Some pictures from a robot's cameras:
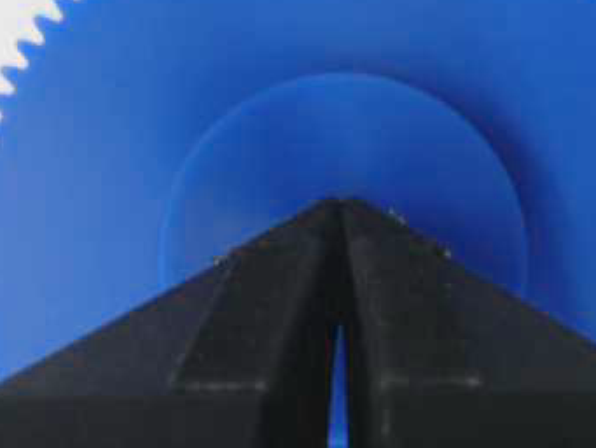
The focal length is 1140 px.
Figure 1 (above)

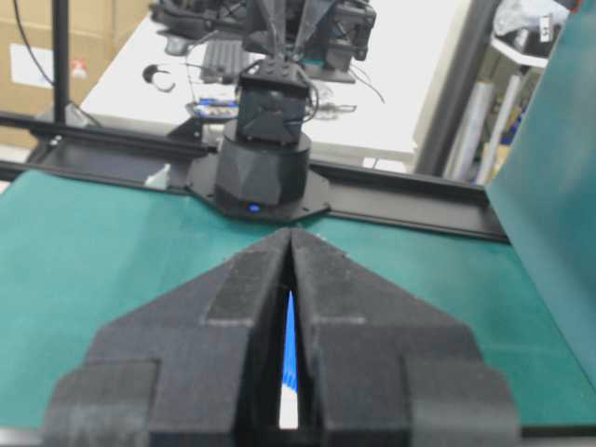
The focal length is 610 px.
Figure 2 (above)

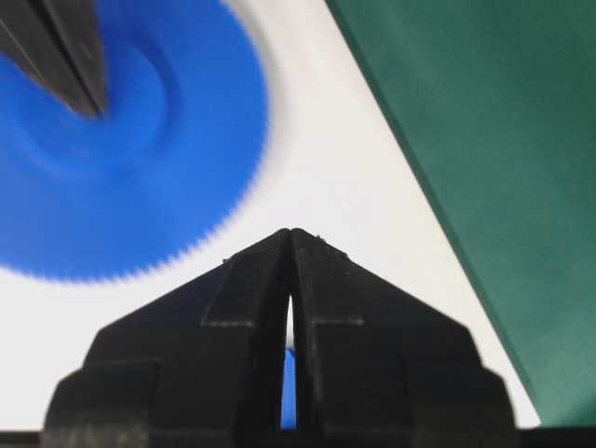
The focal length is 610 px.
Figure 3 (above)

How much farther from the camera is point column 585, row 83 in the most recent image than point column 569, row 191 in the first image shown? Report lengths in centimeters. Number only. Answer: 11.1
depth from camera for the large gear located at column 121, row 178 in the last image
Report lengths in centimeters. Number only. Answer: 27.3
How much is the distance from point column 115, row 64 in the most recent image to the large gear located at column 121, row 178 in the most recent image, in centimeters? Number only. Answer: 5.2
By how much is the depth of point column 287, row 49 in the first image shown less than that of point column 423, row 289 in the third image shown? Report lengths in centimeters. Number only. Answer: 12.1
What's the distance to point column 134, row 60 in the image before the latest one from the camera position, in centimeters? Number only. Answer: 134.5
